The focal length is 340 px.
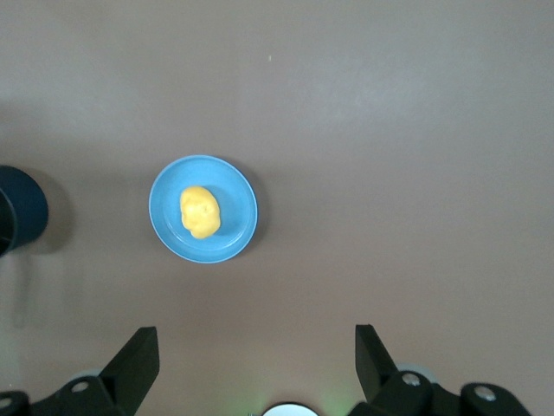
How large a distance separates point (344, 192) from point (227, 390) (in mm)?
484

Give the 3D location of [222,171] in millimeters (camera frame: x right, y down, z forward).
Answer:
(-98, -67, 585)

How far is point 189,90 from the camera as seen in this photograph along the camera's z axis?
569 mm

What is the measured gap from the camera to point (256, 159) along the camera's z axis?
58.6cm

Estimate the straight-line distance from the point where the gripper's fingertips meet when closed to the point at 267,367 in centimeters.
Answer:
58.3

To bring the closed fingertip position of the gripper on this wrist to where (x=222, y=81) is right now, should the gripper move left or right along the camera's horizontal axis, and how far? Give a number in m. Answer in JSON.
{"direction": "left", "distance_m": 0.085}

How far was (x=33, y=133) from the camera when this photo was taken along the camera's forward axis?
0.612m

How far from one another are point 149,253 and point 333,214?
0.361 meters

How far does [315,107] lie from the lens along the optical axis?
1.829 ft

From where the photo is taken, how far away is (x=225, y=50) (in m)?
0.549

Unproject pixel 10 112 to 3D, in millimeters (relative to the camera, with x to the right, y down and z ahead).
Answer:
(-490, -177, 606)

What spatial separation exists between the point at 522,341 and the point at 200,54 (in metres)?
0.775

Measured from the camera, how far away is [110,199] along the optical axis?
2.065ft

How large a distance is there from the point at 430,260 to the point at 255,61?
1.509 feet

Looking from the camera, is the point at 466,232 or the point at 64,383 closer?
the point at 466,232

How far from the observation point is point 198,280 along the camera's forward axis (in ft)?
2.137

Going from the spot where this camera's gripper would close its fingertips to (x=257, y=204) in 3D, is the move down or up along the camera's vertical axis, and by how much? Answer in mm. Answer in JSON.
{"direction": "up", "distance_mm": 69}

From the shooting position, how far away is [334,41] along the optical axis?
0.531 m

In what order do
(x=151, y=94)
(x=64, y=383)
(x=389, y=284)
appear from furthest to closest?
(x=64, y=383) > (x=389, y=284) > (x=151, y=94)

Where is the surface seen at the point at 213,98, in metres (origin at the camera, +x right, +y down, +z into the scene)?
(-0.112, -0.189, 0.569)

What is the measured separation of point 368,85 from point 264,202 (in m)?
0.262

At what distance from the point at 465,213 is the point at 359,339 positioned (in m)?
0.524

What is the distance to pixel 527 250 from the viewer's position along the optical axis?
1.903 feet

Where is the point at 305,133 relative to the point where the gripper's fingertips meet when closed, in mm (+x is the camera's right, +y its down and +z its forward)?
(55, -188, 405)

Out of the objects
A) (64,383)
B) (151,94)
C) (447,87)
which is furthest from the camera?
(64,383)

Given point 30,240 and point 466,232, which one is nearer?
point 466,232

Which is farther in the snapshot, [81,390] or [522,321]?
[522,321]
